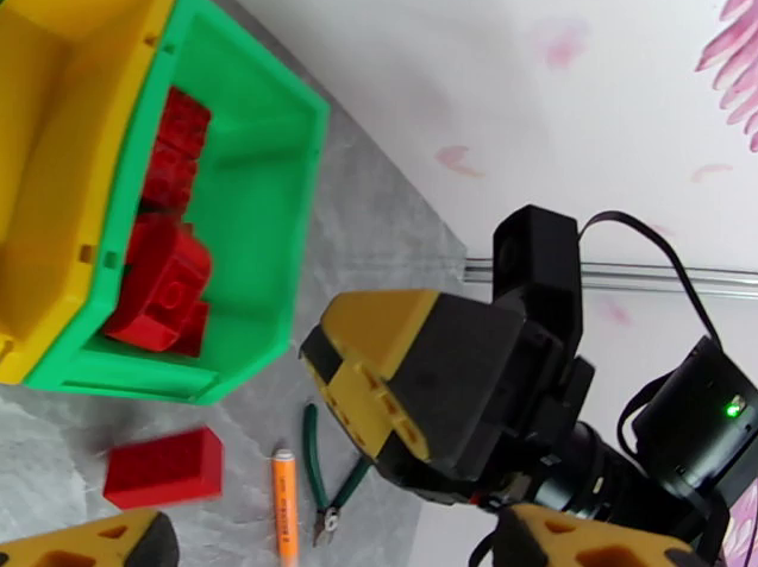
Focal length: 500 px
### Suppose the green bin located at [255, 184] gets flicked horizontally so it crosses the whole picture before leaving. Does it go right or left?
Right

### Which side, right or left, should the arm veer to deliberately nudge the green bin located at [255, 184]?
Left

